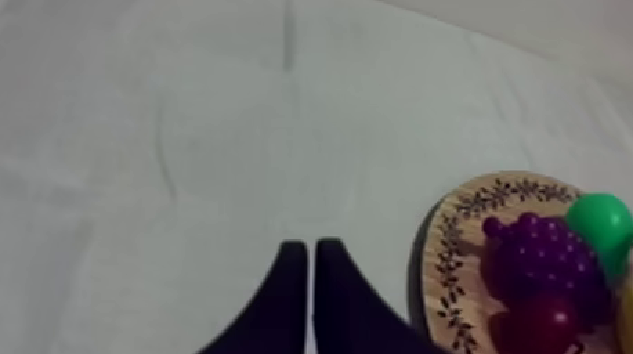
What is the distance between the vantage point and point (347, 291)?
0.104 metres

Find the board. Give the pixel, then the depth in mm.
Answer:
(456, 259), 372 mm

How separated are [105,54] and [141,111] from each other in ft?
0.263

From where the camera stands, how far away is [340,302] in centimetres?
10.0

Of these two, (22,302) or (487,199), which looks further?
(487,199)

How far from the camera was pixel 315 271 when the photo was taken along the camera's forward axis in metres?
0.119

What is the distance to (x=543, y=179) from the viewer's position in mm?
475

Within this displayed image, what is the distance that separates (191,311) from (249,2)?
0.370 m

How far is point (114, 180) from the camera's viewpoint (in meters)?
0.347

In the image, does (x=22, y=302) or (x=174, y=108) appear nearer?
(x=22, y=302)

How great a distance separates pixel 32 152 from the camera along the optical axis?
0.340 metres

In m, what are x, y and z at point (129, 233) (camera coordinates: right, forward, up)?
(-0.119, 0.325, -0.036)

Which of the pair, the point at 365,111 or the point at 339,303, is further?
the point at 365,111

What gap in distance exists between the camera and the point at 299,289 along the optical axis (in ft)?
0.352

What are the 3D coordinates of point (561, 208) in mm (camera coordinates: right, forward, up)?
(227, 459, -30)

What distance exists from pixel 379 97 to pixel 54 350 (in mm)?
362

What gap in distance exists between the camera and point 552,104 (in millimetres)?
615

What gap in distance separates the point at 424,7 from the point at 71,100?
464mm
